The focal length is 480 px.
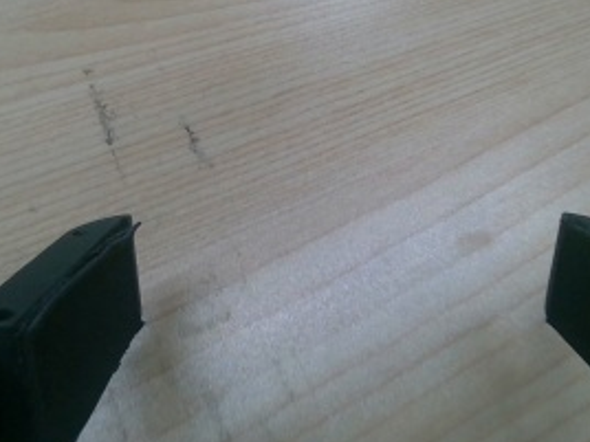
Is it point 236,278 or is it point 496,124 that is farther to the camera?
point 496,124

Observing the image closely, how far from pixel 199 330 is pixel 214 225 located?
27 millimetres

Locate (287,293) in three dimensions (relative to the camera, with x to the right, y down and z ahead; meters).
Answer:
(-0.002, 0.017, 0.114)

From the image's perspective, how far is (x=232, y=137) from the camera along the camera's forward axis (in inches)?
5.20

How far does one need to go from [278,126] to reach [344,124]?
0.019m

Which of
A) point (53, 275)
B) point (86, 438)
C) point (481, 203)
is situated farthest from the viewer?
point (481, 203)

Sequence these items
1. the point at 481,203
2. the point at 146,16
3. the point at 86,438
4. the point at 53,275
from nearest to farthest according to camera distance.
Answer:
the point at 53,275 < the point at 86,438 < the point at 481,203 < the point at 146,16

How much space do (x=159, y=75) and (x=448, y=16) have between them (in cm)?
9.4

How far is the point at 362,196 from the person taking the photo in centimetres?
12.6

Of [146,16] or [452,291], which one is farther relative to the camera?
[146,16]

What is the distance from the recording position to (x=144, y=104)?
0.136m

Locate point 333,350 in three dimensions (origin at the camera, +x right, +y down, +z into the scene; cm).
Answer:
(0.9, 2.9, 10.9)

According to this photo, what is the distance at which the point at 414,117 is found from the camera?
0.137 meters

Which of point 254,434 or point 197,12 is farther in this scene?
point 197,12

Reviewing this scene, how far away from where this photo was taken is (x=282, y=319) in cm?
11.2

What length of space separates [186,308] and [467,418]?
0.067 metres

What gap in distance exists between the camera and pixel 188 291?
0.114 meters

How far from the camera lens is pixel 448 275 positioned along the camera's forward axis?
117 mm

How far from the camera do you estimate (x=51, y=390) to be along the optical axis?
65 mm

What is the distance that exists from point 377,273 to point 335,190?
25mm

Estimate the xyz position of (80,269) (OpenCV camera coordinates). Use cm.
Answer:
(-3.3, 0.7, 7.2)

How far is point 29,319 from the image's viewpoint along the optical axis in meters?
0.061

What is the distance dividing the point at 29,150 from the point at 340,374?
3.96 inches
